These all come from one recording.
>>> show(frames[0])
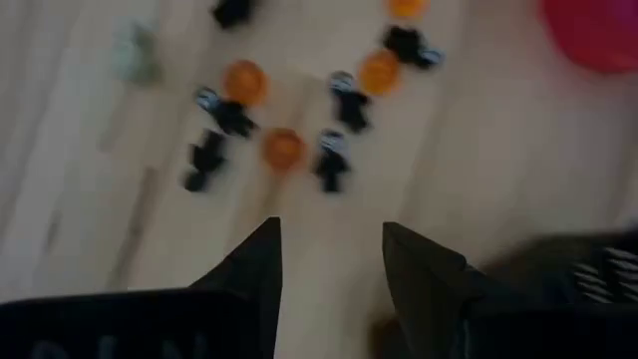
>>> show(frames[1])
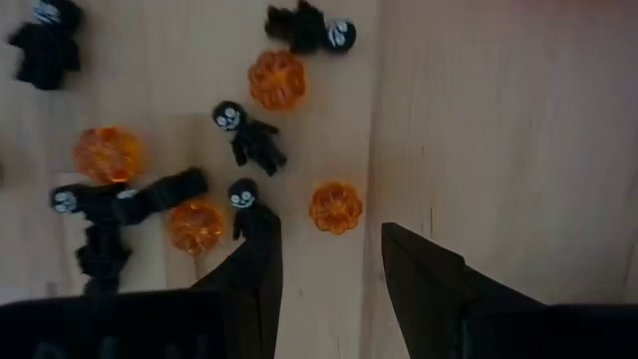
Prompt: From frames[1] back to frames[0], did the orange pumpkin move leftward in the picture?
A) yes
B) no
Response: B

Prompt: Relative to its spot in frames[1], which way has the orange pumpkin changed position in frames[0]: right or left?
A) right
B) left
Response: A

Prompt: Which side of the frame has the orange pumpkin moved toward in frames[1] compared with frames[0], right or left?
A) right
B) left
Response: B

